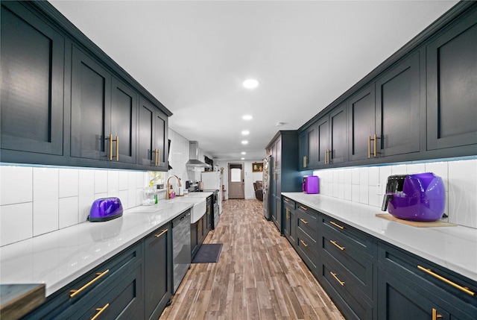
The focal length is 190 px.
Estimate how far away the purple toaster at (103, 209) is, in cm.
173.6
